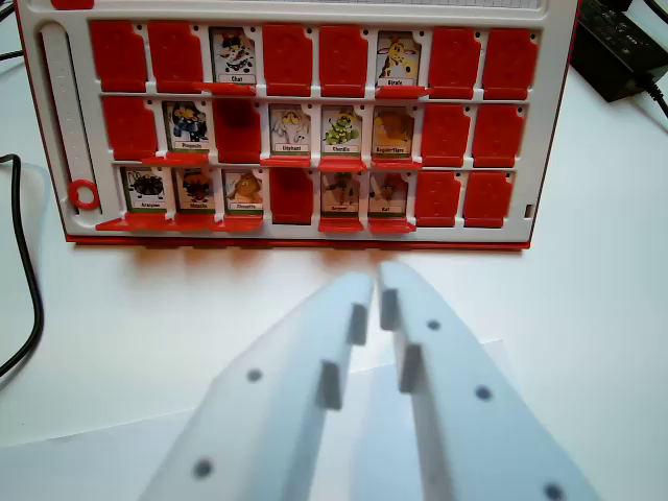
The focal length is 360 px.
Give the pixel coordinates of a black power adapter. (618,44)
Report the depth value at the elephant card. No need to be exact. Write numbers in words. nine inches
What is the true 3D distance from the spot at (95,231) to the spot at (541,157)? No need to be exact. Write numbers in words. eleven inches
